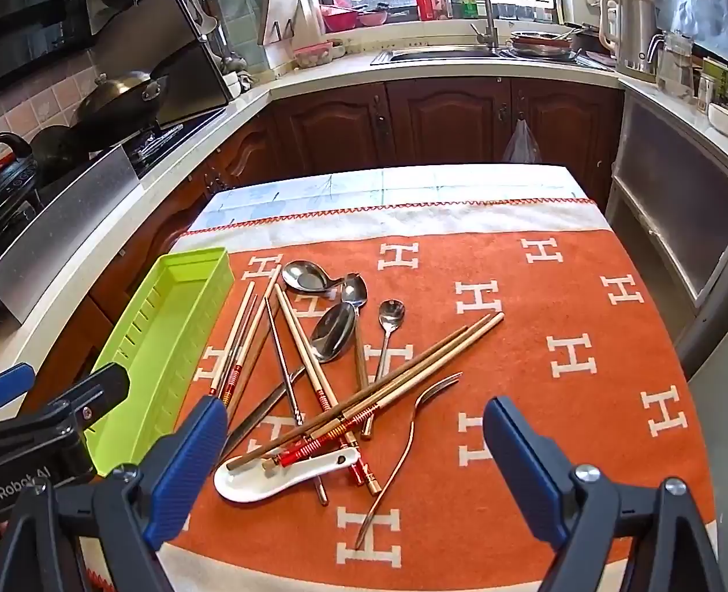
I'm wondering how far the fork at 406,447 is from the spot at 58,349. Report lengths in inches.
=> 18.3 inches
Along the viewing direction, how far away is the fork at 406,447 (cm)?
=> 25.4 centimetres
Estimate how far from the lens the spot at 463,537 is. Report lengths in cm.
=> 19.7 centimetres
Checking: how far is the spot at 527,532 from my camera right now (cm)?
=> 18.8 centimetres
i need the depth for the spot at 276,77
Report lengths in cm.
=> 103.5 centimetres
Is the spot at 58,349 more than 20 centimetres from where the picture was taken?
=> Yes
